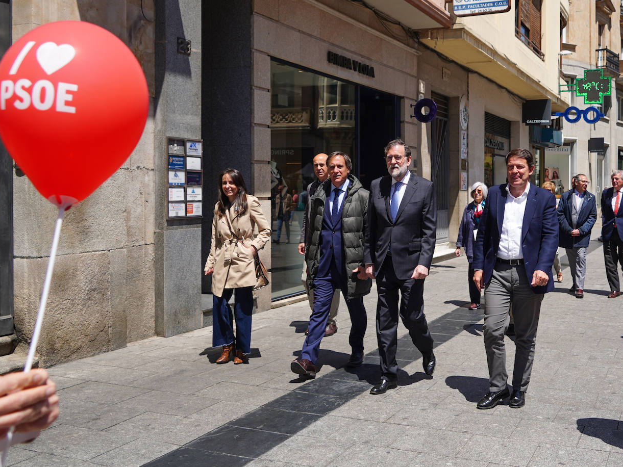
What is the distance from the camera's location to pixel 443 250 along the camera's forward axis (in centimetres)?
1664

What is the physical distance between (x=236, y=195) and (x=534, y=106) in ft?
60.0

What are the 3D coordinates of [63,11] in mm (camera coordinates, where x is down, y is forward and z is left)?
(-1942, 6228, 2171)

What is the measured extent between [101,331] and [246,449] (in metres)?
2.96

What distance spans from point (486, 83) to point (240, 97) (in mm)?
11464

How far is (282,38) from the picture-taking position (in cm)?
964

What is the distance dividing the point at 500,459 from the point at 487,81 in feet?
53.4

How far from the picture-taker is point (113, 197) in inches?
266

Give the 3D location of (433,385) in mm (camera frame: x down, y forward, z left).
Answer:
(1215, 5629, -981)

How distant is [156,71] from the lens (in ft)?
24.2

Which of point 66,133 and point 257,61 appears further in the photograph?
point 257,61

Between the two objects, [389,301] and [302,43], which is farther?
[302,43]

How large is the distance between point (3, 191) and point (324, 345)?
3.32 metres

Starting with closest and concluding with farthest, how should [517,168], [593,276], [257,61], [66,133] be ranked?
[66,133] < [517,168] < [257,61] < [593,276]

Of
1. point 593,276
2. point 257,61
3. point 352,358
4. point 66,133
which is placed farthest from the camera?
point 593,276

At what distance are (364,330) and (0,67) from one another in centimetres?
438

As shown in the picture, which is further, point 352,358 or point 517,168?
point 352,358

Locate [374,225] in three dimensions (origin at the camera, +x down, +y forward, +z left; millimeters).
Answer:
(-68, 5709, -509)

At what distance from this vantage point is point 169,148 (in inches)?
293

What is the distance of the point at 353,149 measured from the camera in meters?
12.5

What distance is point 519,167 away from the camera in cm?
492

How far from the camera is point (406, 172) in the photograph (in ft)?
18.4

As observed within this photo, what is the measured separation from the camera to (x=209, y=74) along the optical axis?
929 cm
